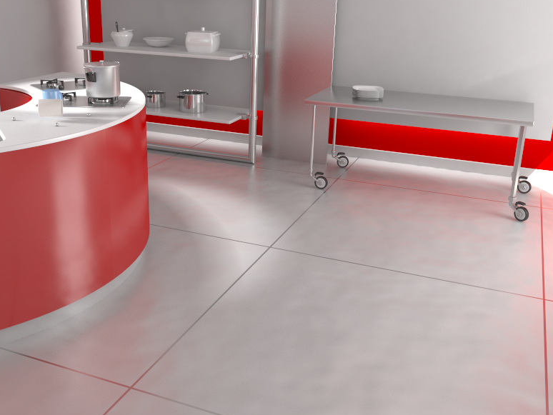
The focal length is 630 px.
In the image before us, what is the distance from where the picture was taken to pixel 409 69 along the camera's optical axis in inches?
199

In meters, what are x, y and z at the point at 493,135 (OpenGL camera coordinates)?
(1.78, 0.59, -5.28)

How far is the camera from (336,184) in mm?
4975

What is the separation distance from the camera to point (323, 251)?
3766mm

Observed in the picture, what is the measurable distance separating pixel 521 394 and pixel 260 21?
149 inches

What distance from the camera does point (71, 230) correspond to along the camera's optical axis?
2784 mm

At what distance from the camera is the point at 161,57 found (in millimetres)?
5792

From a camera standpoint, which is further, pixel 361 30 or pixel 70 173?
pixel 361 30

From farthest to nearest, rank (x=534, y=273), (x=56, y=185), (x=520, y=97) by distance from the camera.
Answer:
1. (x=520, y=97)
2. (x=534, y=273)
3. (x=56, y=185)

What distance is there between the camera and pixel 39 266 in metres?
2.70

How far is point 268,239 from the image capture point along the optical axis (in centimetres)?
390

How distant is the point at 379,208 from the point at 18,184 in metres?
2.66

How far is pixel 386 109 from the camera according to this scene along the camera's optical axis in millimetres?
4445

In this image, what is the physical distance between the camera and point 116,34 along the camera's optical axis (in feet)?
17.6

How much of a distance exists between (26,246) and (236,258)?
131 cm

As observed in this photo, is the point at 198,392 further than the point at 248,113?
No

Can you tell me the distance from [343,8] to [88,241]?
123 inches

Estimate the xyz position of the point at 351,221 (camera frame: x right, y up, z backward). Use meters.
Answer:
(0.49, -0.09, -4.24)

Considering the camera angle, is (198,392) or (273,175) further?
(273,175)

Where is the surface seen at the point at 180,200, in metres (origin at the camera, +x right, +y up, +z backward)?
(-0.69, 0.05, -4.51)

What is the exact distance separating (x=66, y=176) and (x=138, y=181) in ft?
2.06

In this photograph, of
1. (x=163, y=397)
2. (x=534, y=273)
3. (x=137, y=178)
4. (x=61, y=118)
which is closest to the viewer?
(x=163, y=397)

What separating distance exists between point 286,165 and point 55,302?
2941mm
